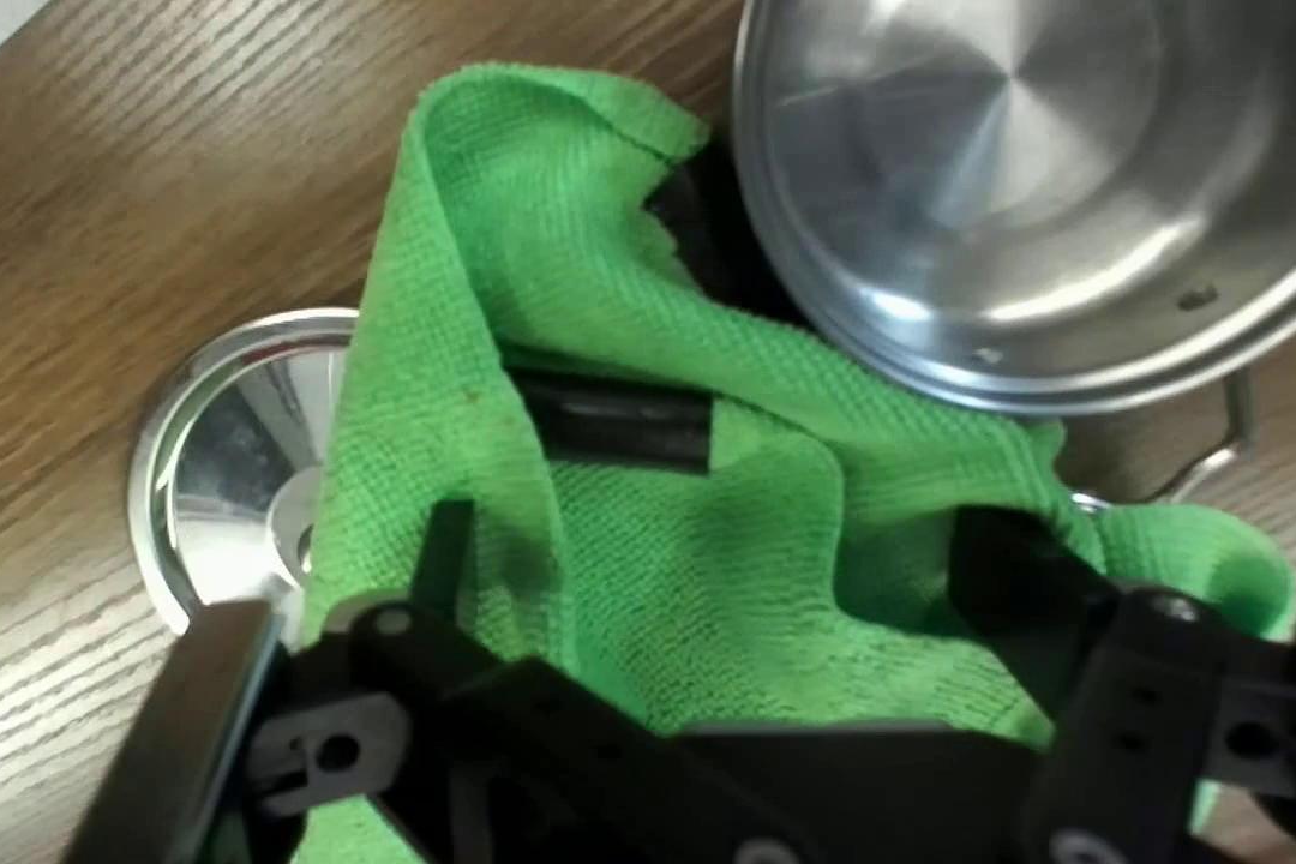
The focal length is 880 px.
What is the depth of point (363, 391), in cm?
14.3
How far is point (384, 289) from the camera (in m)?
0.141
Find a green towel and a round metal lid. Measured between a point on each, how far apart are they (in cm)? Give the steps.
Green towel: pixel (726, 592), depth ≈ 15.9 cm
Round metal lid: pixel (235, 433), depth ≈ 18.2 cm
Offset across the image ≈ 10.2 cm
Depth offset = 18.2 - 15.9 = 2.3 cm
Distance = √(offset across the image² + depth offset²) = √(10.2² + 2.3²) = 10.5 cm
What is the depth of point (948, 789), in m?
0.087
